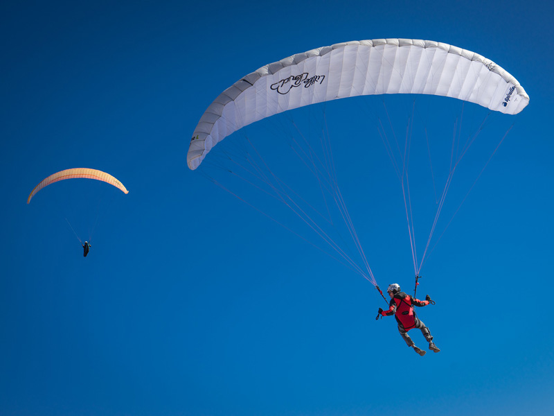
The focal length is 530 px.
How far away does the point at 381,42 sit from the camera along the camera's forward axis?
503 inches

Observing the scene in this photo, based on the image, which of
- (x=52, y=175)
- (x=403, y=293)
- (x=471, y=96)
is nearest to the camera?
(x=403, y=293)

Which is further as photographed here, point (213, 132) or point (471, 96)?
point (471, 96)

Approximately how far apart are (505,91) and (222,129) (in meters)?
8.13

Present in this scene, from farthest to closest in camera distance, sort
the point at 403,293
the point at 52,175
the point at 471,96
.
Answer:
the point at 52,175 → the point at 471,96 → the point at 403,293

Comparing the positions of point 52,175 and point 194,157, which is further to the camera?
point 52,175

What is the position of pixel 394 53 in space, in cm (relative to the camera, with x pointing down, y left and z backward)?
(-385, -292, -1322)

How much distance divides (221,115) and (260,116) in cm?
138

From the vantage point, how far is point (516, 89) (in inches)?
589

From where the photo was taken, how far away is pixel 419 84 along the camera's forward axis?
14.3 m

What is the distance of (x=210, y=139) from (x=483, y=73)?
7627mm

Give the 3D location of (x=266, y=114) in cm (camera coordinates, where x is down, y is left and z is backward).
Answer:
(-239, 26, -1365)

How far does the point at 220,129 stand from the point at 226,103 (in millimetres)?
813

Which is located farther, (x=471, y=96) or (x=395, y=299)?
(x=471, y=96)

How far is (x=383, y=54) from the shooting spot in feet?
43.2

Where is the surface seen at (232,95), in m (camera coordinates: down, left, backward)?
(-2.64, 1.05, -12.48)

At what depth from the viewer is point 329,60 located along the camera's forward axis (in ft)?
42.2

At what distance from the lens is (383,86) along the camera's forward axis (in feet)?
46.2

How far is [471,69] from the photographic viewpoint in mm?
14156

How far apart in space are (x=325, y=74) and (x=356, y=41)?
110 cm

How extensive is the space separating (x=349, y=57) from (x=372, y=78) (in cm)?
105

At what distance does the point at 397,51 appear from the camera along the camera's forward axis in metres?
13.2

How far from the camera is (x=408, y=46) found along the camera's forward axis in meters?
13.0
